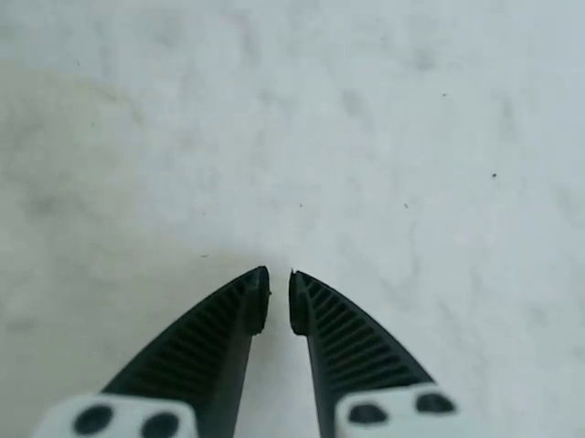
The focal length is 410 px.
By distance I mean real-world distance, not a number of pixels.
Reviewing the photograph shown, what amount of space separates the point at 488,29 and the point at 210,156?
11.4 centimetres

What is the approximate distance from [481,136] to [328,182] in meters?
0.059

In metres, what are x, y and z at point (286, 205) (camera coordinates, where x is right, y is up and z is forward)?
(-0.005, 0.005, 0.148)

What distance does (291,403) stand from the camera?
5.64 inches

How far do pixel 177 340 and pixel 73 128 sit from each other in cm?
9.4

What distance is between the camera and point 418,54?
154mm

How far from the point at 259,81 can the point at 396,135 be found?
54 mm

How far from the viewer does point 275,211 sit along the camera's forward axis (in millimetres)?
148

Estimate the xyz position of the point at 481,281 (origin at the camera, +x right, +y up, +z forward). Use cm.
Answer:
(6.5, -2.2, 14.8)

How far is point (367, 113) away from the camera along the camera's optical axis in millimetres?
152

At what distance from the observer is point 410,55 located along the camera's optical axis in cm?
15.4

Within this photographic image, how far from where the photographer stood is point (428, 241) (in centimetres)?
14.9

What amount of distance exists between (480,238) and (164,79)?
0.420ft

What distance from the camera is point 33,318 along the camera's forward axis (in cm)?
14.0

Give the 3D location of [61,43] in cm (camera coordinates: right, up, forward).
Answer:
(-8.6, 6.4, 14.9)

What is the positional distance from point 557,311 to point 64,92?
193 mm

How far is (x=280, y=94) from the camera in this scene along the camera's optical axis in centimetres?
15.1

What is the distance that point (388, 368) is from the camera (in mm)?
91
